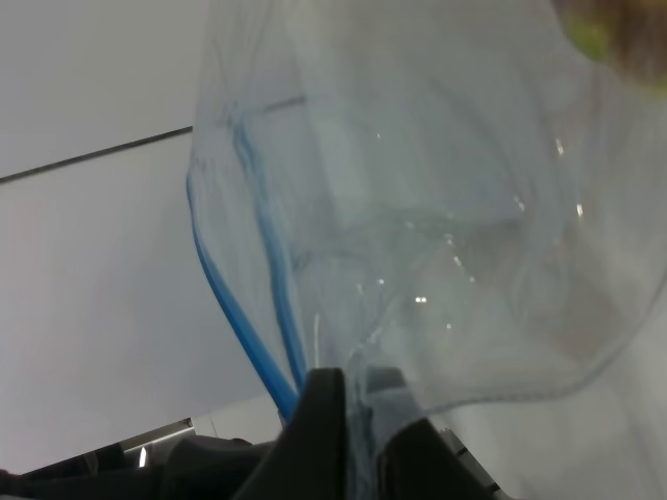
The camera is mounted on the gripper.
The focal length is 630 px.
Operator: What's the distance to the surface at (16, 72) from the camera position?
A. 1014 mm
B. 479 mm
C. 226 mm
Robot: B
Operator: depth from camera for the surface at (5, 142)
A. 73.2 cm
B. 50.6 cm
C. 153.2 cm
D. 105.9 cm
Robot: B
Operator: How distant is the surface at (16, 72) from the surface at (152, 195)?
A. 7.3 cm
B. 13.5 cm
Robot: B
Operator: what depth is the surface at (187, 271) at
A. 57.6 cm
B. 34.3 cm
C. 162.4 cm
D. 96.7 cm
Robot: A
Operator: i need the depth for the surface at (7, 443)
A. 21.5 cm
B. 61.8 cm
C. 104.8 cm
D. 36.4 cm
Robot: B
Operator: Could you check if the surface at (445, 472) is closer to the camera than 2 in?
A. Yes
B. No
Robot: B
